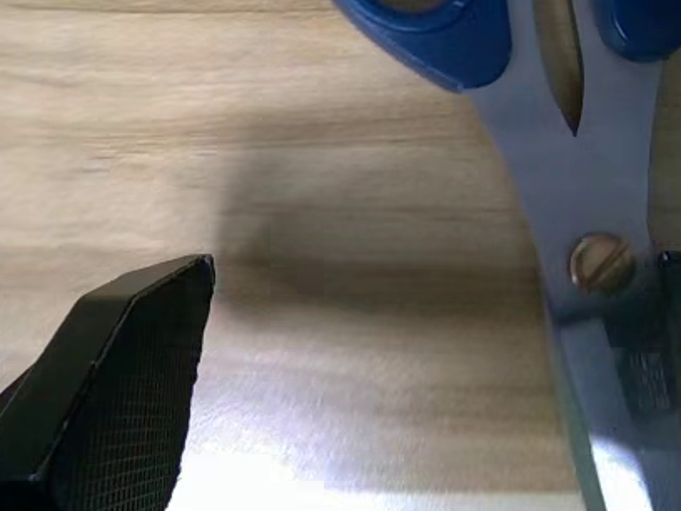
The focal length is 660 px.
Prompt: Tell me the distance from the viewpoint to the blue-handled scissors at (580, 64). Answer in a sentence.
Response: In camera coordinates, the blue-handled scissors at (580, 64) has a depth of 9.8cm.

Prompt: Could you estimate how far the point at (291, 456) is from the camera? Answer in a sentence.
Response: The point at (291, 456) lies at roughly 11.1cm from the camera.

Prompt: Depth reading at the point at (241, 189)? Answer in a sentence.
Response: Along the camera's viewing axis, the point at (241, 189) is 10.9cm out.

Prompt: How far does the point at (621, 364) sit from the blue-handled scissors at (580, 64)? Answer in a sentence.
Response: Going straight from the blue-handled scissors at (580, 64) to the point at (621, 364) covers 4.6cm.

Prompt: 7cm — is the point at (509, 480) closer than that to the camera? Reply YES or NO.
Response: NO

